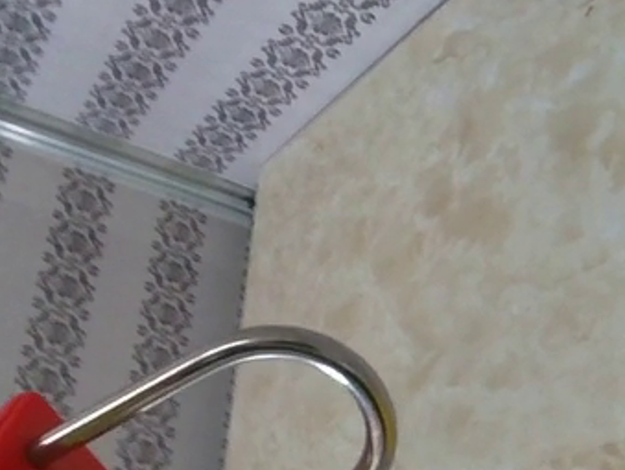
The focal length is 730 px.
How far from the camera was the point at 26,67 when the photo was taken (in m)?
0.821

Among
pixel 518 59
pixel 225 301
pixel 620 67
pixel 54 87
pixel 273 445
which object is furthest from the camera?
pixel 225 301

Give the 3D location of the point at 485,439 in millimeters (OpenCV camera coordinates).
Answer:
(114, 135, 478)

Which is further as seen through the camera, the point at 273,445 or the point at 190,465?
the point at 190,465

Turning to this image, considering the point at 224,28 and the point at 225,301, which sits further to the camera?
the point at 225,301

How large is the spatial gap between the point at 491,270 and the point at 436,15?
0.289 m

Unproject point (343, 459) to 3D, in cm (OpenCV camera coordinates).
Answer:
(2.7, 19.1, 60.5)

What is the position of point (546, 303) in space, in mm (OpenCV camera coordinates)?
(149, 44, 475)

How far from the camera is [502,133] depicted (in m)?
0.568

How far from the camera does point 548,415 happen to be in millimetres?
443

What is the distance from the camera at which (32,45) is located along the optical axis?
0.788 metres

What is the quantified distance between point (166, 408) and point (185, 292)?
0.157 metres

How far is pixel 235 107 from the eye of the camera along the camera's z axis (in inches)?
34.07

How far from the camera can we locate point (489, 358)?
501 millimetres

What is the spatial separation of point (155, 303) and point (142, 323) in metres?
0.034

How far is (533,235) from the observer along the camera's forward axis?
506mm

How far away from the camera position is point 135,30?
76.5cm

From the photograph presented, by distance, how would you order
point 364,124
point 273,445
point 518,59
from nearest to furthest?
point 518,59
point 273,445
point 364,124

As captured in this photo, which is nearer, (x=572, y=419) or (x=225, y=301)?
(x=572, y=419)

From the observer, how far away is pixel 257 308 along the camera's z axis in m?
0.851

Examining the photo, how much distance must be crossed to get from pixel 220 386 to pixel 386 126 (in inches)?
15.98

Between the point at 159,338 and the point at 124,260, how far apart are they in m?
0.109

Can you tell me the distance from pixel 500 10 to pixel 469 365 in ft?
0.966
